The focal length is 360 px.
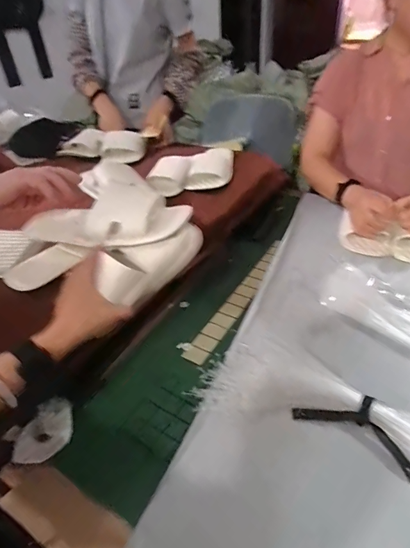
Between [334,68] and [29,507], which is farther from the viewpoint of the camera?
[334,68]

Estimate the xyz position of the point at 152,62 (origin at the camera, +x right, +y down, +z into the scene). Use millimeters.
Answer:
(-160, -647, 1113)

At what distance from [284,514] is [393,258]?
21.71 inches

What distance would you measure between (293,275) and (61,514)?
1.812 feet

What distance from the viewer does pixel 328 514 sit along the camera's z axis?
465 millimetres

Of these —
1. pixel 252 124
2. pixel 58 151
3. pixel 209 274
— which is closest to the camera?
pixel 209 274

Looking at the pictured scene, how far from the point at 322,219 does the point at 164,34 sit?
73.0 cm

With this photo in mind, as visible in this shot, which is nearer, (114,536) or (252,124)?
(114,536)

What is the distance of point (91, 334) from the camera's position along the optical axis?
1.516ft

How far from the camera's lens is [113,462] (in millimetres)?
488

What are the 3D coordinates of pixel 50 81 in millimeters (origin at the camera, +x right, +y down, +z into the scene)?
(-848, -1052, 1991)

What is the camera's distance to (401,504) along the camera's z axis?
44.3 cm

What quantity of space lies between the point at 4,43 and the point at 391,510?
2130 millimetres

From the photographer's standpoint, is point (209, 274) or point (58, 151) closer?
point (209, 274)

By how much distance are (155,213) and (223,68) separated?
69.96 inches

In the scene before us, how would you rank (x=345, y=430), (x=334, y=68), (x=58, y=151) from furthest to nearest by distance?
(x=58, y=151)
(x=334, y=68)
(x=345, y=430)

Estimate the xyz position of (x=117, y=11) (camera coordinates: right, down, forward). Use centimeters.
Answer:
(-24.9, -74.5, 103.4)

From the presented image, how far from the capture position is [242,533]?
1.538 feet

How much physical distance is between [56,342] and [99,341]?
0.100 m

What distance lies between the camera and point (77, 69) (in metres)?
1.101

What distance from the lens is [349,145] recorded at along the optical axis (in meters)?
0.984

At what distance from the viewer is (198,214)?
851 millimetres

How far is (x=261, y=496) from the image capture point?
0.480 metres
